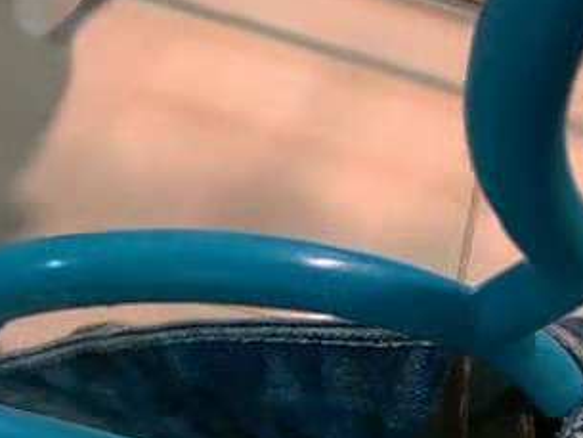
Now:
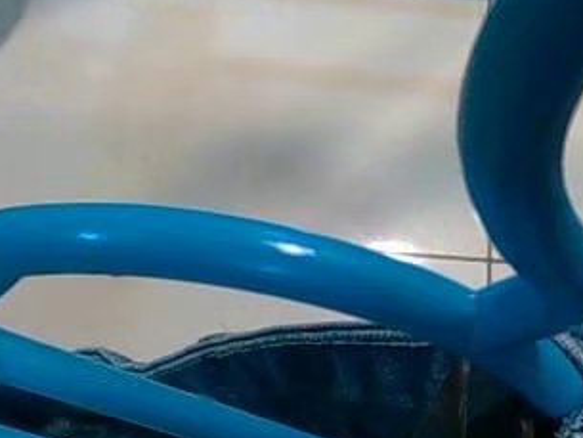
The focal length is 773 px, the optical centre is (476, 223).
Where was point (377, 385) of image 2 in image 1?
moved
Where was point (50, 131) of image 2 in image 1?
[40, 155]
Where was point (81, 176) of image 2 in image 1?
[60, 206]
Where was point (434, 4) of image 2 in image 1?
[438, 102]
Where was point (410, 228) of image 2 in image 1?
hidden
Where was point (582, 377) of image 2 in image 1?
on the gripper
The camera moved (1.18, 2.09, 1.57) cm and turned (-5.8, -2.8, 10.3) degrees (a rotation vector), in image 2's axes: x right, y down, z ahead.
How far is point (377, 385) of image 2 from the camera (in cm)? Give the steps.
Same point in image 1: it moved, so can't triangulate
Estimated depth: about 15.6 cm
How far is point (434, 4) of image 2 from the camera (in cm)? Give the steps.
Same point in image 1: (438, 102)
Lens distortion: small
With the camera's turn undone = (438, 102) rotated by (5.8, 2.8, -10.3) degrees = (447, 27)
Parallax in y = 27 - 4 = 23 px
Pixels from centre = 27 - 223 = -196 px
Depth = (focal length * move down - pixels from centre * move ahead) / parallax = (773 * 2.09 - (-196) * 1.57) / 23 = (1615.57 - (-307.72)) / 23 = 1923.29 / 23 = 83.6 cm
